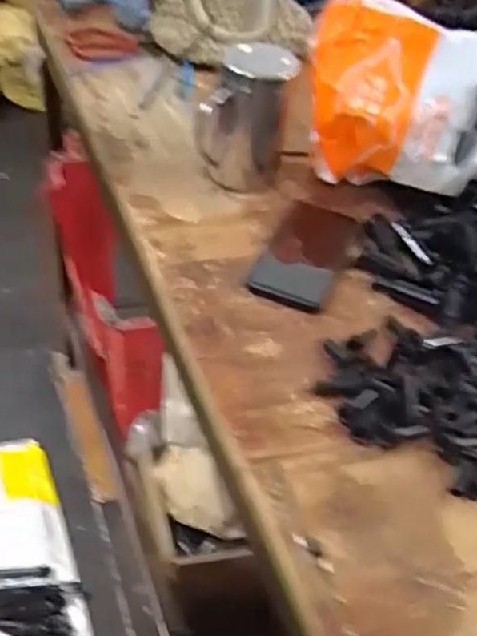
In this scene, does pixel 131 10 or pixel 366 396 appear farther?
pixel 131 10

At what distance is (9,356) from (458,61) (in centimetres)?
111.2

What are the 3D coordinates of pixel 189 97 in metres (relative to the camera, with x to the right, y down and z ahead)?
(-0.063, -0.263, 0.867)

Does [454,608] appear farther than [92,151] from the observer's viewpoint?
No

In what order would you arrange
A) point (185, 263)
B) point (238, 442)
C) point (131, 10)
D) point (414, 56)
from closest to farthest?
point (238, 442)
point (185, 263)
point (414, 56)
point (131, 10)

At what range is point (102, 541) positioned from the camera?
3.774ft

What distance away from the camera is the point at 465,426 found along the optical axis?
1.623ft

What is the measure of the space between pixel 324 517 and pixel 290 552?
40 millimetres

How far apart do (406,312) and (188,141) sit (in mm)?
338

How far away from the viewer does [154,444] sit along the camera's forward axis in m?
1.059

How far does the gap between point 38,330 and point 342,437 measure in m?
1.119

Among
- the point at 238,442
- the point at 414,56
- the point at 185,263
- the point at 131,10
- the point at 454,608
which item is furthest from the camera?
the point at 131,10

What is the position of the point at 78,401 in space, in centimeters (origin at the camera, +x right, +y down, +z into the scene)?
(-35.2, 19.0, 138.6)

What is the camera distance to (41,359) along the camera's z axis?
4.770ft

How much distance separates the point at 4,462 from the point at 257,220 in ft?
2.719

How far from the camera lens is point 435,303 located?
0.601m

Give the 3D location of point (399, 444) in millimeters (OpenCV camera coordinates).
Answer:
(122, 99, 481)

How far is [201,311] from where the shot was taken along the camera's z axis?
0.573m

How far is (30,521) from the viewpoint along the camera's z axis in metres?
1.149

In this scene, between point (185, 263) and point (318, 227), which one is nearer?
point (185, 263)

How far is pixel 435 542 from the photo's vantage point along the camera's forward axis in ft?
1.381

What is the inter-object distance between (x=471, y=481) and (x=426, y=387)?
91 mm

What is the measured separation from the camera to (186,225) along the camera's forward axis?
657 millimetres
